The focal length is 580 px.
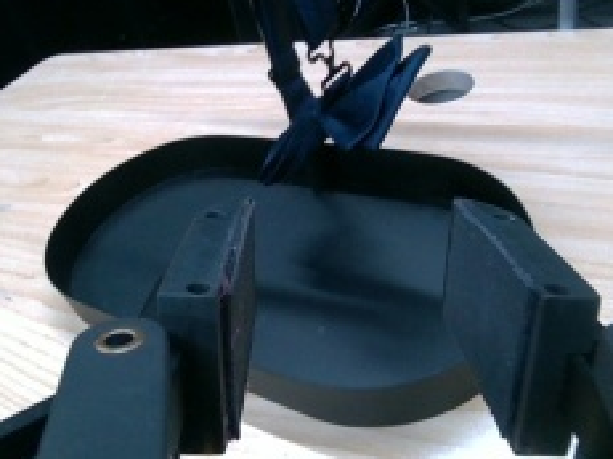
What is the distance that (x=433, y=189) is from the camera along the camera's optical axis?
330 mm

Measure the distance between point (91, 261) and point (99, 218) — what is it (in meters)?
0.038

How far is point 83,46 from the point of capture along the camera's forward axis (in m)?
1.559

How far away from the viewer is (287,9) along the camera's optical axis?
25.7cm

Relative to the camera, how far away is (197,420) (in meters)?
0.077

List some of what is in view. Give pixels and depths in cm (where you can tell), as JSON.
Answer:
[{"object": "tray", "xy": [141, 192], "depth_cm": 42.7}, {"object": "bow tie", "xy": [346, 107]}]

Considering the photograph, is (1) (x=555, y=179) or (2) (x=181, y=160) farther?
(2) (x=181, y=160)

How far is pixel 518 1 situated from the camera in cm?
189.0

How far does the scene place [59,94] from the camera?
0.640 meters

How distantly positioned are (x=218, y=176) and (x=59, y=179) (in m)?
0.163

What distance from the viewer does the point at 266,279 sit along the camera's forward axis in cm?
32.2

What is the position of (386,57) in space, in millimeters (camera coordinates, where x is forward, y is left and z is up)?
(238, -33, 71)

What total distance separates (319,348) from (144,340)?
0.704ft

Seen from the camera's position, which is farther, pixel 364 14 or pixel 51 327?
pixel 364 14

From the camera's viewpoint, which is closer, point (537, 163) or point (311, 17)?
point (311, 17)

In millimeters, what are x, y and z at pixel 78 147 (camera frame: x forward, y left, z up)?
(525, 209, 75)

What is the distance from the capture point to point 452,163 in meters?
0.310

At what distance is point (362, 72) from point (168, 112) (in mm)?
320
